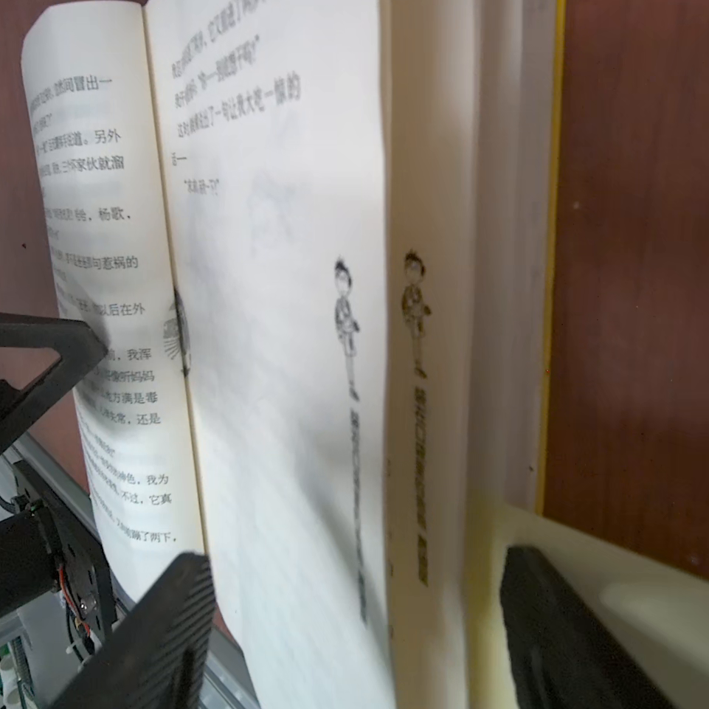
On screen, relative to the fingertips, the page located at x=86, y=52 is higher.
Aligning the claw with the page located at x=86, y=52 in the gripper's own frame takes 9 cm to the left and 8 cm up.
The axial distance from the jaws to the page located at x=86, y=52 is 11 cm.
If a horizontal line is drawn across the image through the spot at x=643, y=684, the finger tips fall above it.
